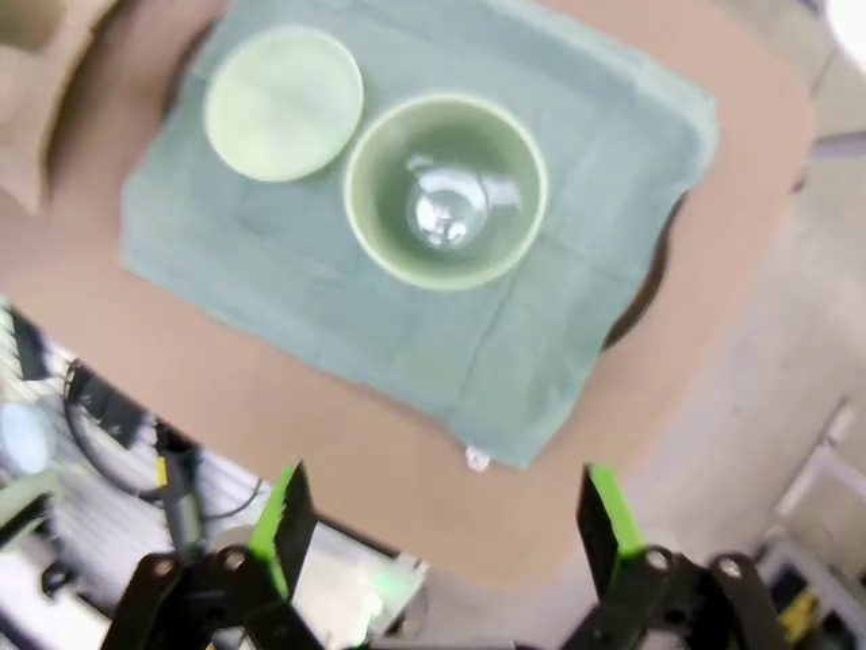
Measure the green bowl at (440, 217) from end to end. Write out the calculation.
True span ≈ 8.8 cm
Edge pixels: (344, 192), (547, 192)
Span in the image = 547 - 344 = 203 px
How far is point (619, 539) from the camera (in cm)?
9.7
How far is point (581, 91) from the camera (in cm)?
33.7
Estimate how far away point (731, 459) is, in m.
1.27
